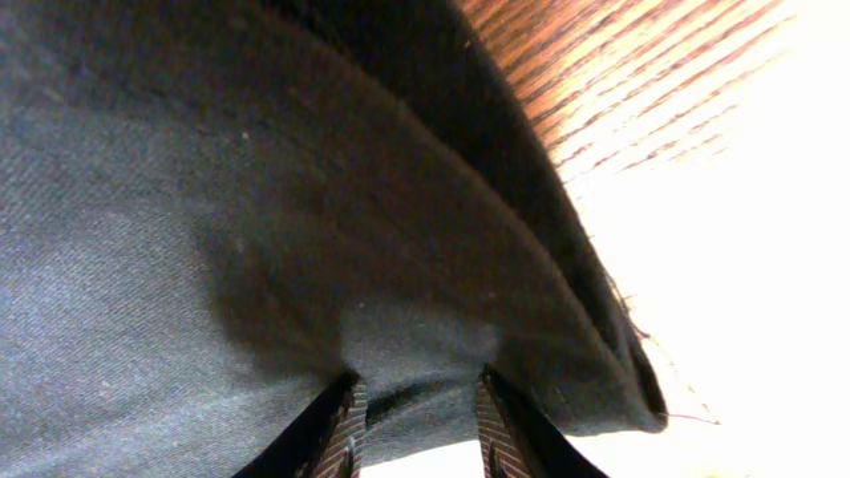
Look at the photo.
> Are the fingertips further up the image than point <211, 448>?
Yes.
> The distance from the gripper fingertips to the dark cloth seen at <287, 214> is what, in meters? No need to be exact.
The dark cloth seen at <287, 214> is 0.05 meters away.
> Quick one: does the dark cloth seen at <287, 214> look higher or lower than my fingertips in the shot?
The dark cloth seen at <287, 214> is higher in the shot.
